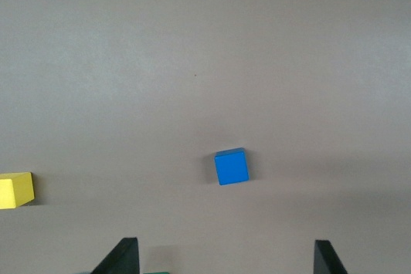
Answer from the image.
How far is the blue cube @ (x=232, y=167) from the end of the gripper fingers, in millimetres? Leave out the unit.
331
